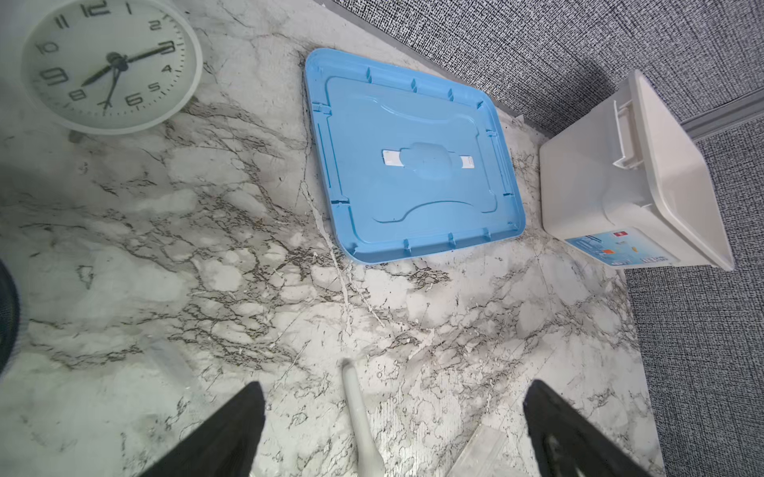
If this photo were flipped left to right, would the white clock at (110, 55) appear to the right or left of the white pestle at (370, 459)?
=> right
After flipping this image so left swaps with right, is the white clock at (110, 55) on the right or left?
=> right
